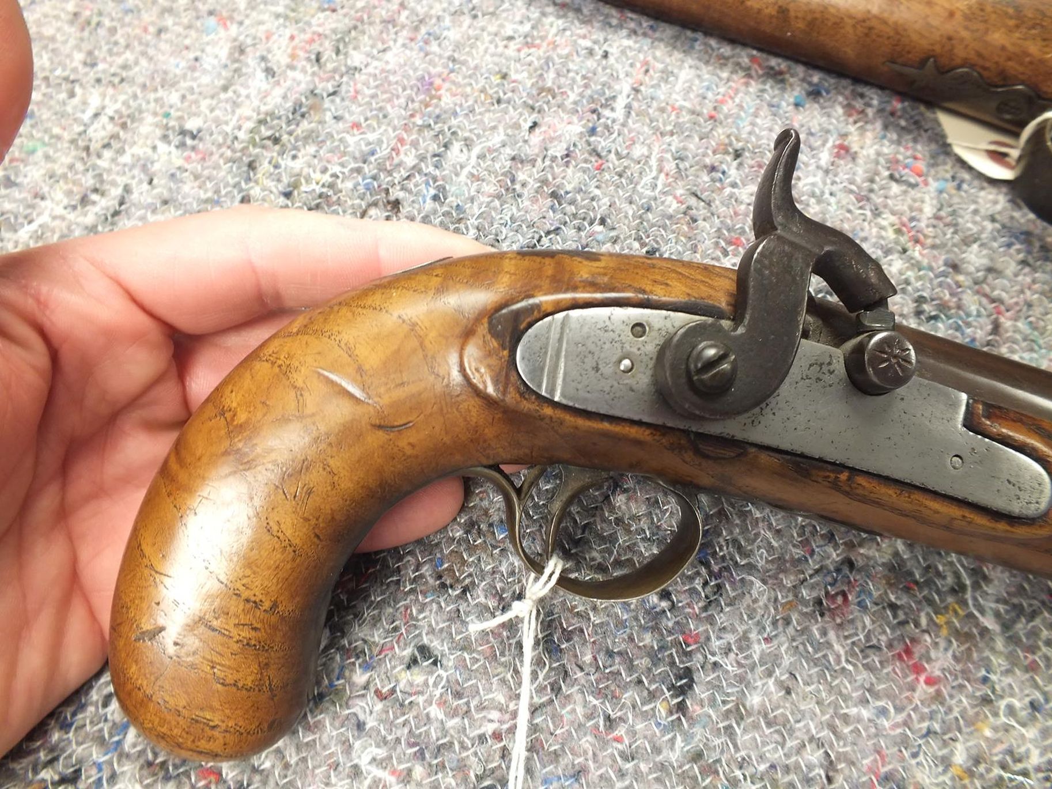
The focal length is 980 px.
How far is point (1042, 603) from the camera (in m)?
0.227
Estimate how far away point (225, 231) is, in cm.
20.9
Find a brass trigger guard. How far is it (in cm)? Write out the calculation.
Position in the image: (557, 512)
Opposite edges: (463, 474), (684, 566)
Size in the image = sqrt((684 - 463)^2 + (566 - 474)^2) = 239 px
Actual size: about 4.9 cm
Distance from the camera = focal length * actual size / size in the image = 980 * 4.9 / 239 = 20.1 cm
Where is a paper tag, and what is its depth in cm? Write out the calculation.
Position in the image: (983, 144)
Opposite edges: (935, 114), (1014, 162)
Size in the image = sqrt((1014 - 935)^2 + (162 - 114)^2) = 92 px
Actual size: about 2.5 cm
Distance from the camera = focal length * actual size / size in the image = 980 * 2.5 / 92 = 26.6 cm
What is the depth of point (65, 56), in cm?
28.0
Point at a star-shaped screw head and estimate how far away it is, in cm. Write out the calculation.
Position in the image: (880, 362)
Opposite edges: (844, 362), (916, 361)
Size in the image = sqrt((916 - 844)^2 + (362 - 361)^2) = 72 px
Actual size: about 1.2 cm
Distance from the camera = focal length * actual size / size in the image = 980 * 1.2 / 72 = 16.3 cm
